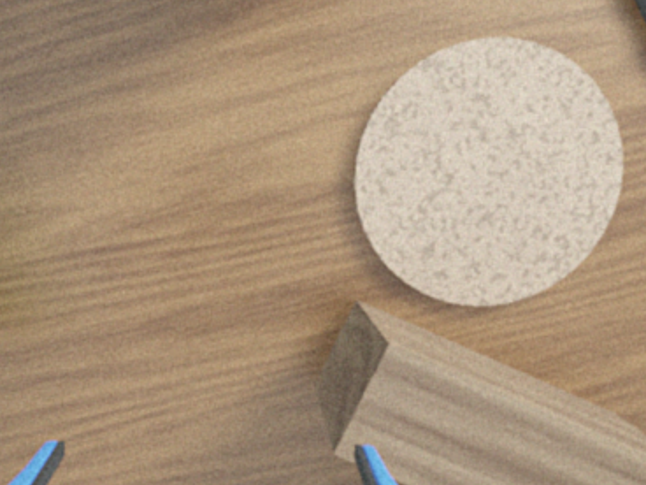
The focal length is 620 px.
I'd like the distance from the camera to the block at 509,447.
About 182 mm from the camera.

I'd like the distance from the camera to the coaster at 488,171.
About 222 mm from the camera.

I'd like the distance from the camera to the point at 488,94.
About 218 mm from the camera.

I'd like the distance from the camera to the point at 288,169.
About 217 mm from the camera.

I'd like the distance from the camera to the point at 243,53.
About 210 mm from the camera.

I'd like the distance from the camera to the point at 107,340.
About 218 mm from the camera.

